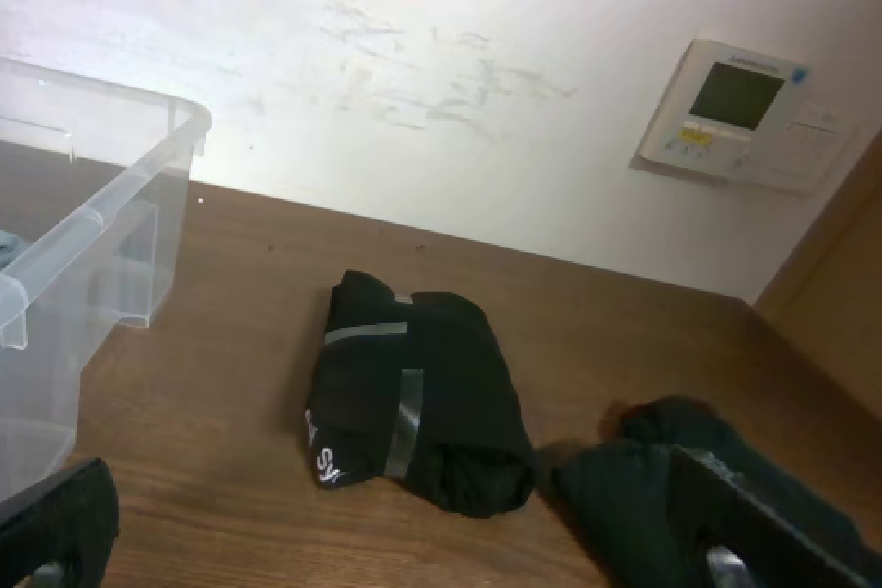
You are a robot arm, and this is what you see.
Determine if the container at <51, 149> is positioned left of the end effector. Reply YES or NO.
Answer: YES.
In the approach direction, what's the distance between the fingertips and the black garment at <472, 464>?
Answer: 15.0 centimetres.
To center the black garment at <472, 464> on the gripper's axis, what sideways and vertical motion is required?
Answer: Right 5.6 centimetres, then down 13.2 centimetres.
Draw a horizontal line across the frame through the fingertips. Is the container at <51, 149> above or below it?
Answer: Above.
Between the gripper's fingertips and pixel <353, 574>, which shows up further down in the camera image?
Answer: Pixel <353, 574>.
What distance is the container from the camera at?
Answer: 38.3 centimetres.
